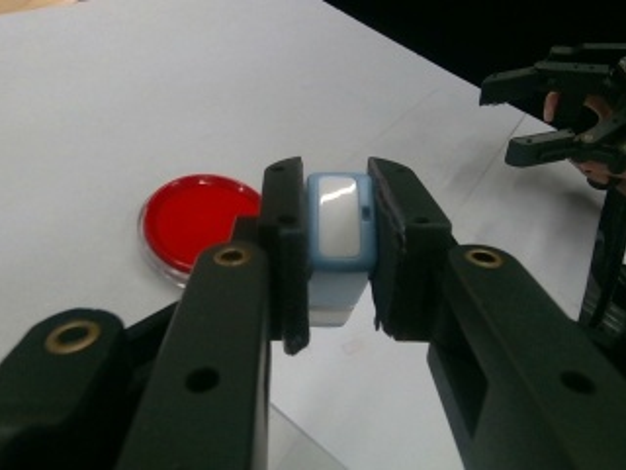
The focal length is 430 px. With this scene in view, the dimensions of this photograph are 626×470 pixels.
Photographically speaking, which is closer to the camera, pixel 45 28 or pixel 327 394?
pixel 327 394

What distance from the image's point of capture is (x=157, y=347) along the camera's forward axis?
2.99 inches

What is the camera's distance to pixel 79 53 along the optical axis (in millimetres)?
333

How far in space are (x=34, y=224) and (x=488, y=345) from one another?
0.799 feet

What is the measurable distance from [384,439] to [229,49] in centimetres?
35.5

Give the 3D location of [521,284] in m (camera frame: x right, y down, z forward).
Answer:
(0.035, 0.008, 0.072)

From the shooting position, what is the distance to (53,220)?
233 millimetres

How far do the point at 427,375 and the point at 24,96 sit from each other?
0.318 metres

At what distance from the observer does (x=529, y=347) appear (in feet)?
0.190

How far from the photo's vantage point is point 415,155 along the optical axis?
371 mm

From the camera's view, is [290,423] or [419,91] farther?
[419,91]

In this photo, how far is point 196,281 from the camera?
2.82 inches

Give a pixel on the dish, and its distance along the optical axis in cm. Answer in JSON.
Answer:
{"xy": [194, 222], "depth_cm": 24.2}

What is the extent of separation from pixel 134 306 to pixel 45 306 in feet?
0.130

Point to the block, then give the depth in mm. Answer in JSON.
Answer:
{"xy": [339, 235], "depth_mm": 102}

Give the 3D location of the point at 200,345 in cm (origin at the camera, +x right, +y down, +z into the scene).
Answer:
(-1.5, 1.5, 5.8)

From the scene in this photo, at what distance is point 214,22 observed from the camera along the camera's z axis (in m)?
0.426

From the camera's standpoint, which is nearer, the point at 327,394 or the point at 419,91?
the point at 327,394

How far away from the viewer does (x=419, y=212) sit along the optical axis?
8.8cm
